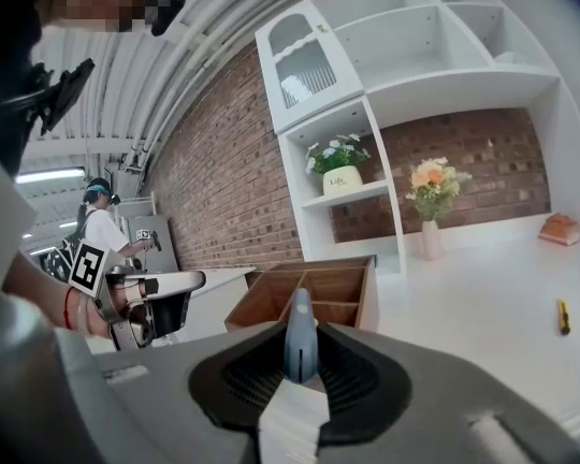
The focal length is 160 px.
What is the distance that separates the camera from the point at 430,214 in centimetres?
37.1

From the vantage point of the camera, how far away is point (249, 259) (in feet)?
3.765

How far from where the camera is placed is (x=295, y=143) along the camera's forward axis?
1.753 feet

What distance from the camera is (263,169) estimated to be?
967 millimetres

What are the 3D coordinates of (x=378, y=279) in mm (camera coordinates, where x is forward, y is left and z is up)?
(383, -235, -127)

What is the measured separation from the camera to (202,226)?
1.469 m

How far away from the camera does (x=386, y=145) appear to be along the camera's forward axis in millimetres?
576

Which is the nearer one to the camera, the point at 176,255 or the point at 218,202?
the point at 218,202

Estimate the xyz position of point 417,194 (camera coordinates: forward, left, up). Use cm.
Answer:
(34.8, -33.0, 10.2)

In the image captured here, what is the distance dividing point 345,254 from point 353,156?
1.279ft

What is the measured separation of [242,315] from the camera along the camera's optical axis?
9.42 inches

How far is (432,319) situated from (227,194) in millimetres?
1304

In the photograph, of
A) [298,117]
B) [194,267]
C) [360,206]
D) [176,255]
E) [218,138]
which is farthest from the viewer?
[176,255]

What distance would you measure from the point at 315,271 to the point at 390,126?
0.706 m

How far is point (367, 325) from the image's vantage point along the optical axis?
15.6 centimetres

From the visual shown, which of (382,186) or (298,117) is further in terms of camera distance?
(298,117)

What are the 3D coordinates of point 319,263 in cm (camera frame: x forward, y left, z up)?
(29.3, -5.5, -5.9)

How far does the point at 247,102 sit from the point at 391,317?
138.8cm

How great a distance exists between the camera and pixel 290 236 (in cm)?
92.5

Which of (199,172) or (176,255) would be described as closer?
(199,172)

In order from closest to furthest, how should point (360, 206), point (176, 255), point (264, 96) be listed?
point (360, 206) → point (264, 96) → point (176, 255)

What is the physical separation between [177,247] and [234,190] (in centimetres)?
145.8

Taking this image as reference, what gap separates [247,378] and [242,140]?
1.247 m
